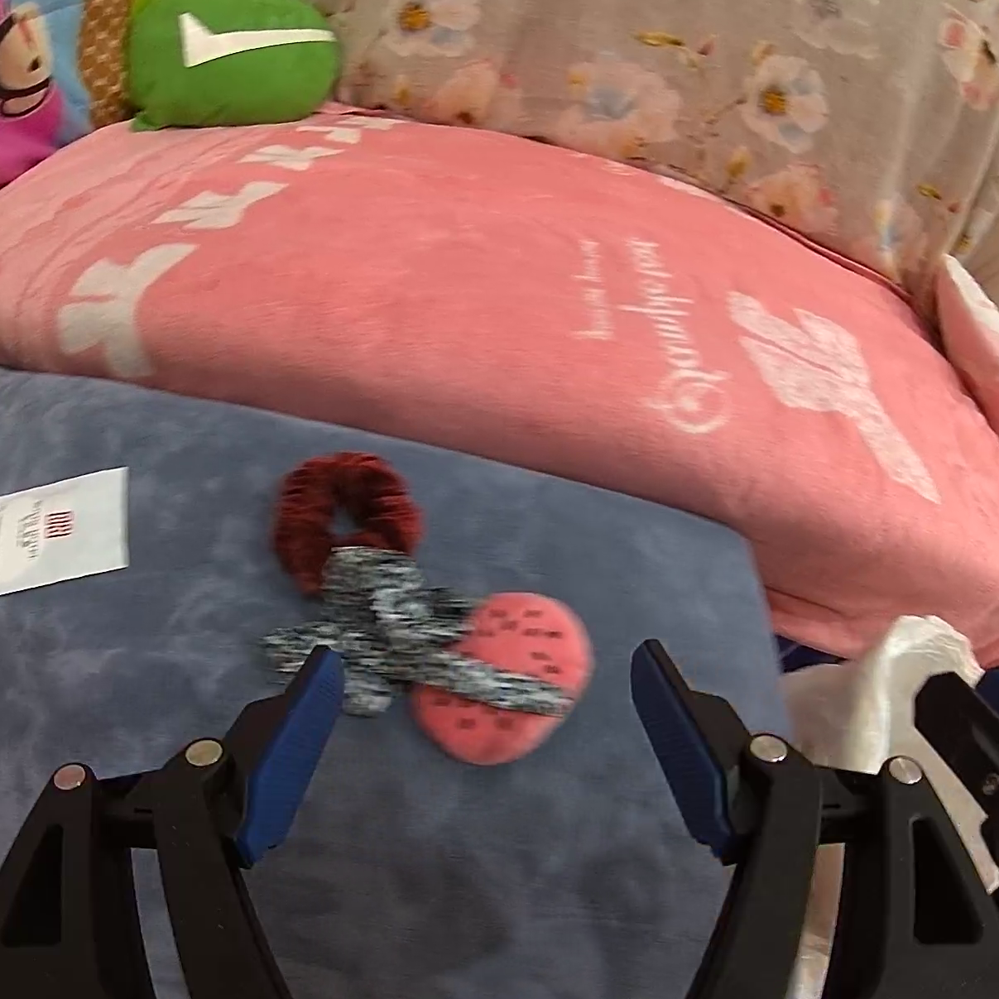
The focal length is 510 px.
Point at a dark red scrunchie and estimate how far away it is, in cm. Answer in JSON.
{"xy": [361, 485], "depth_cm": 24.1}
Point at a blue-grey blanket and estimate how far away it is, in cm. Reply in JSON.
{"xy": [535, 903], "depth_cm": 15.9}
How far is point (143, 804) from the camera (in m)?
0.06
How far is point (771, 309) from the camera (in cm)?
43.5
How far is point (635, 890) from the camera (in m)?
0.17
